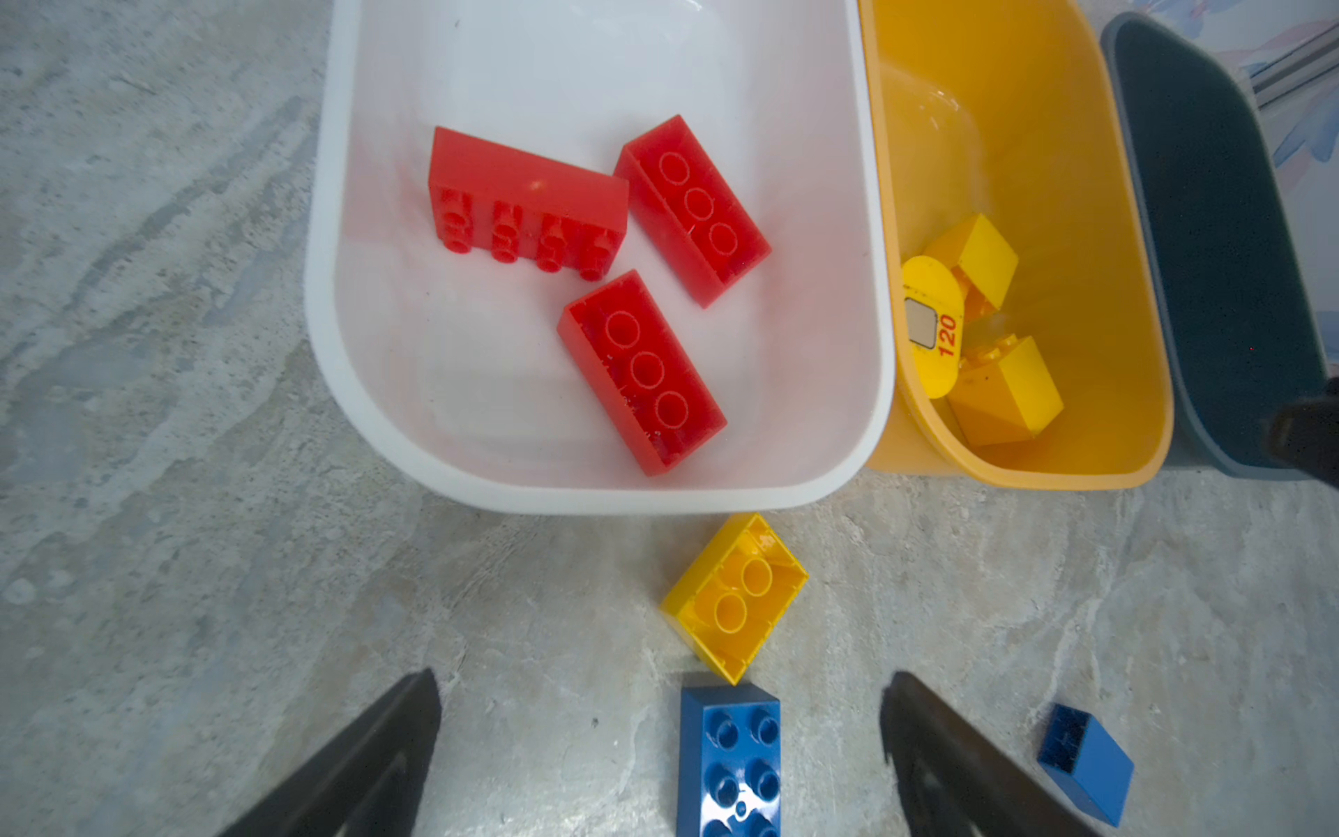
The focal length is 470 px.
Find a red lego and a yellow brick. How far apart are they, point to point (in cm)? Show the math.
Red lego: at (621, 341), depth ≈ 17.2 cm
Yellow brick: at (727, 602), depth ≈ 17.0 cm
Difference in the image plane ≈ 9.7 cm
Depth difference = 17.2 - 17.0 = 0.2 cm
Straight-line distance = sqrt(difference in the image plane^2 + depth difference^2) = sqrt(9.7^2 + 0.2^2) = 9.7 cm
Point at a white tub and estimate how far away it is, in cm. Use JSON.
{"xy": [453, 379], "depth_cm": 16.6}
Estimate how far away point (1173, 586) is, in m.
0.299
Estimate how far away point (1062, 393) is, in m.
0.246
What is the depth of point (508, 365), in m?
0.174
